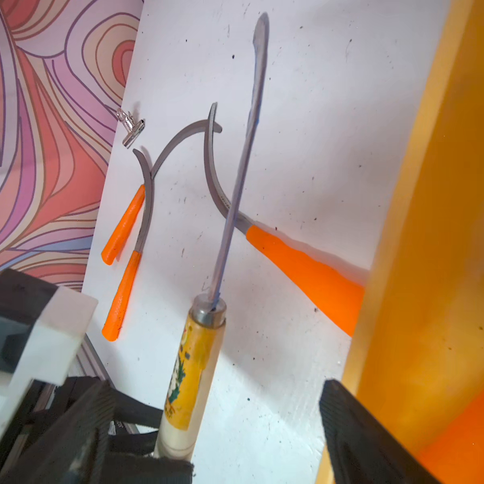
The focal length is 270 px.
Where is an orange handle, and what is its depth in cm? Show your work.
Location: (119, 236)
Edge pixels: (105, 263), (144, 191)
Size in the image = √((144 - 105)² + (263 - 191)²) = 82 px
Actual size ≈ 13.5 cm
Distance from the camera = focal length × actual size / size in the image = 270 × 13.5 / 82 = 44.5 cm
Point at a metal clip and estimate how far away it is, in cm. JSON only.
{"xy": [125, 116], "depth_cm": 46.8}
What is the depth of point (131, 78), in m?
0.536
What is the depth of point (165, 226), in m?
0.381
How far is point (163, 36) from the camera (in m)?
0.459
